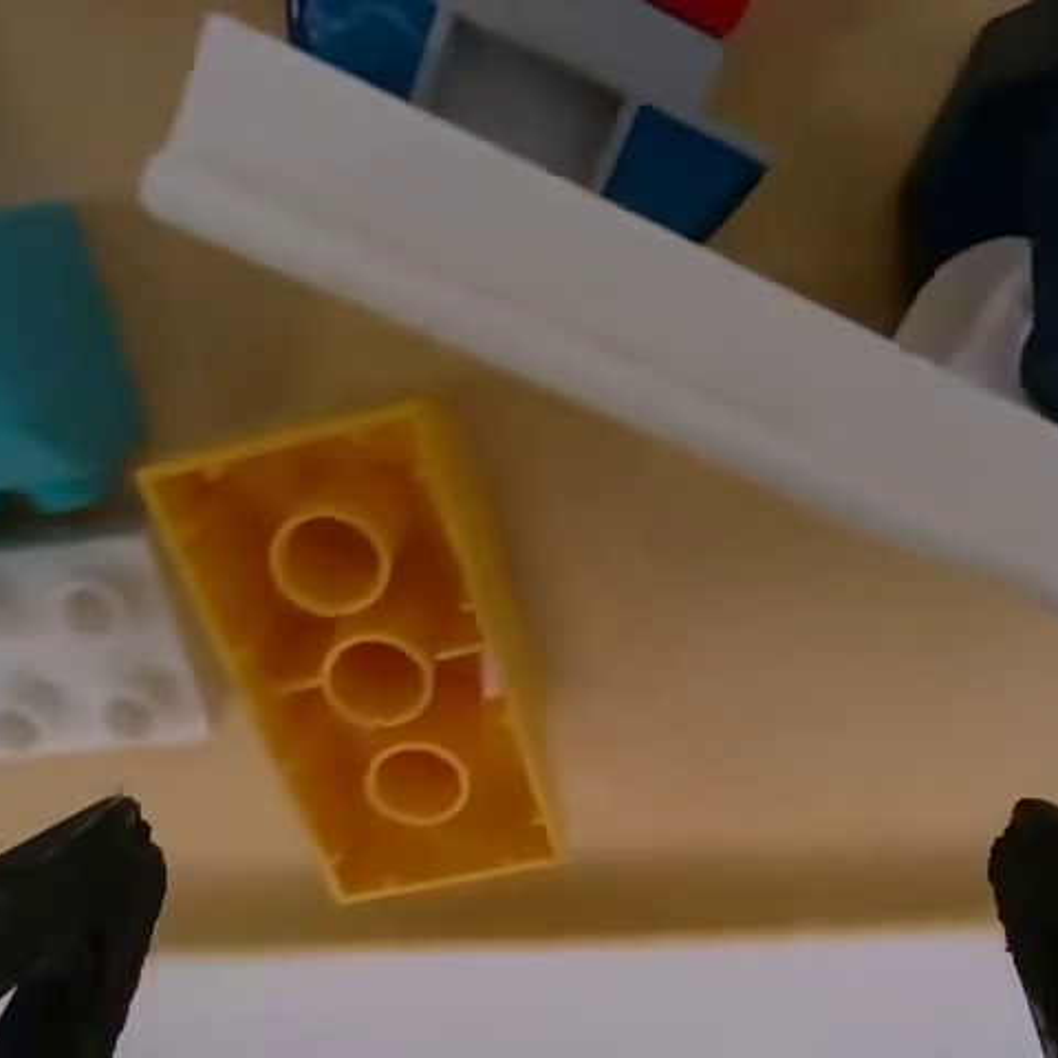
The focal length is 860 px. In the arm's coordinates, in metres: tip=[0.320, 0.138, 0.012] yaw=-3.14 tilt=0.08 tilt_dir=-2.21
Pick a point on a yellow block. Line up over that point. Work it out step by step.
Yellow block: at (366, 660)
Where the gripper would land: (556, 675)
Error right in the image ≈ -0.025 m
Error up in the image ≈ 0.010 m
Image right, in the arm's axes = (cos(yaw), sin(yaw)) = (cos(-3.14), sin(-3.14)) = (-1.000, -0.002)
Image up, in the arm's axes = (-sin(yaw), cos(yaw)) = (0.002, -1.000)
Move = error right × image right + error up × image up = -0.025 × (-1.000, -0.002) + 0.010 × (0.002, -1.000) = (0.025, -0.010) m
Target = tip + move = (0.320, 0.138) + (0.025, -0.010) = (0.345, 0.128) m
Distance to move = √(0.025² + (-0.010)²) = 0.027 m
Lined up already (within 0.02 m)? 0.027 ≥ 0.02, so no
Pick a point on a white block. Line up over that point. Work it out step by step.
White block: at (29, 651)
Where the gripper would land: (556, 675)
Error right in the image ≈ -0.074 m
Error up in the image ≈ 0.008 m
Image right, in the arm's axes = (cos(yaw), sin(yaw)) = (cos(-3.14), sin(-3.14)) = (-1.000, -0.002)
Image up, in the arm's axes = (-sin(yaw), cos(yaw)) = (0.002, -1.000)
Move = error right × image right + error up × image up = -0.074 × (-1.000, -0.002) + 0.008 × (0.002, -1.000) = (0.074, -0.008) m
Target = tip + move = (0.320, 0.138) + (0.074, -0.008) = (0.394, 0.130) m
Distance to move = √(0.074² + (-0.008)²) = 0.074 m
Lined up already (within 0.02 m)? 0.074 ≥ 0.02, so no
